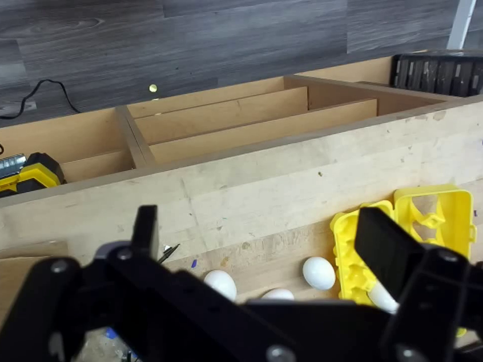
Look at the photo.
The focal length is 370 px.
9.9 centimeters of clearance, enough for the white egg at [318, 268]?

Yes

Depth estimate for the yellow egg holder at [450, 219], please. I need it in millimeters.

579 millimeters

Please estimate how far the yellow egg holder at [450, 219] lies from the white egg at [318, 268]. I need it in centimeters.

22.5 centimeters

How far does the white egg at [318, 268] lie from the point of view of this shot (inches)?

22.1 inches

